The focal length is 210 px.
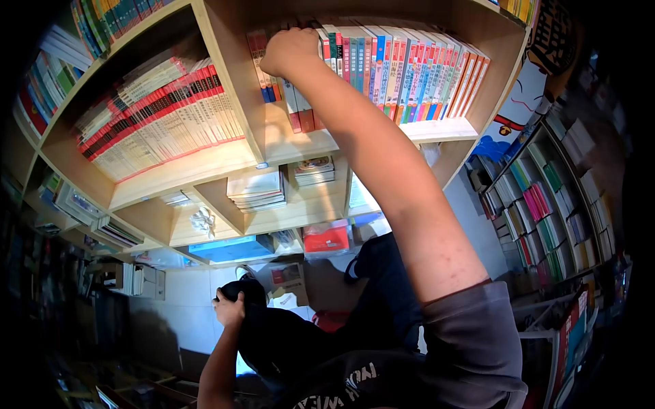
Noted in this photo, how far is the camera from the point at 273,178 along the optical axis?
2.312ft

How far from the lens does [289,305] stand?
1.000 m

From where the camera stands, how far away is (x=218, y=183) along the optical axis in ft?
2.037

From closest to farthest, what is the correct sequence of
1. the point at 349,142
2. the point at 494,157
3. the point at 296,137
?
the point at 349,142 → the point at 296,137 → the point at 494,157

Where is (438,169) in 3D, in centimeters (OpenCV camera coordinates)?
(47.2, -14.8, 72.3)

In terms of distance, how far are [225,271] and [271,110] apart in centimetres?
103.4

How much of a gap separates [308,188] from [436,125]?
0.537m

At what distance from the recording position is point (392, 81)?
36.3 centimetres

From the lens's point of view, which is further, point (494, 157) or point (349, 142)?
point (494, 157)

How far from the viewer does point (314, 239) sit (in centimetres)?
95.9

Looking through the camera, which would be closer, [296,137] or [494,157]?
[296,137]

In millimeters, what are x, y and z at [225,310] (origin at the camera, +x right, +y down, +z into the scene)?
(-281, 311, 531)

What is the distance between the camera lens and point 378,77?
1.158 ft

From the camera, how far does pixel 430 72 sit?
1.117ft

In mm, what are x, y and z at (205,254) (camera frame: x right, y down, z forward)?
(-579, 241, 940)

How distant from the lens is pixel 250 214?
2.661 ft

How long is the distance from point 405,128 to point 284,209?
1.749 feet

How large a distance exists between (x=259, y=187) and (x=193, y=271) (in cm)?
94.6

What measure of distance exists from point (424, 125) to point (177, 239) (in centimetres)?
102.4

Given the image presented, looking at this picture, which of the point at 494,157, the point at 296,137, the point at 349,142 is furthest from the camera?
the point at 494,157

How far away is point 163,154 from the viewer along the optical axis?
449 mm

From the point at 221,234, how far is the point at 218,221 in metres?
0.057
